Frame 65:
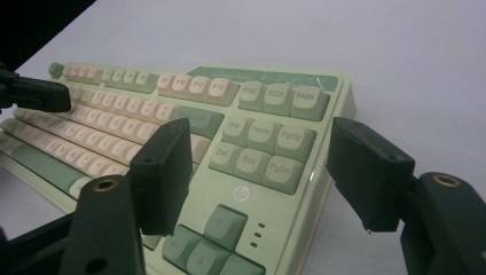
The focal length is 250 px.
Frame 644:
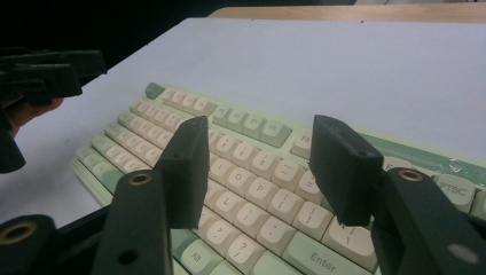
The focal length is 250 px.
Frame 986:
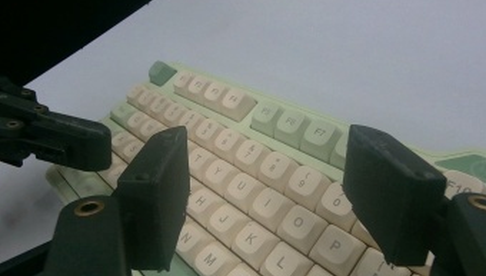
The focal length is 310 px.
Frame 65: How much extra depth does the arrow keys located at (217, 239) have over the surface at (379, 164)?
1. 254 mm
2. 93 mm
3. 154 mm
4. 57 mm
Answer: 4
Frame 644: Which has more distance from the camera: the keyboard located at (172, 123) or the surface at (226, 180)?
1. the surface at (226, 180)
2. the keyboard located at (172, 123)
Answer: 2
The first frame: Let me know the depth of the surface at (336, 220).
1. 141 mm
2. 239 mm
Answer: 1
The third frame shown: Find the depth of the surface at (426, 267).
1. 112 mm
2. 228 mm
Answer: 1
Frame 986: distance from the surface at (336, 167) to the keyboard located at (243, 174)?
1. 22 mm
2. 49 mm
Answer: 2
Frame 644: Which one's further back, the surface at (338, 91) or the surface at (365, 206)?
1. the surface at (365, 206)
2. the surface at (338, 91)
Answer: 2
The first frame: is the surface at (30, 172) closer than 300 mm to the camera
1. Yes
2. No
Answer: 1
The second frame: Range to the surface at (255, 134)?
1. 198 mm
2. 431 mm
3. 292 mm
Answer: 1
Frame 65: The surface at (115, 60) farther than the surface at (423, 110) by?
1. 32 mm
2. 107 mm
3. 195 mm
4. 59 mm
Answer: 3
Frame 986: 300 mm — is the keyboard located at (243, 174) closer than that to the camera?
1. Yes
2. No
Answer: 1
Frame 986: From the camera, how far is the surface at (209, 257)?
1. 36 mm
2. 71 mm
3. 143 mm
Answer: 3
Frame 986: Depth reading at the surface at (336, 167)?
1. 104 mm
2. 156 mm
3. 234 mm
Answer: 2
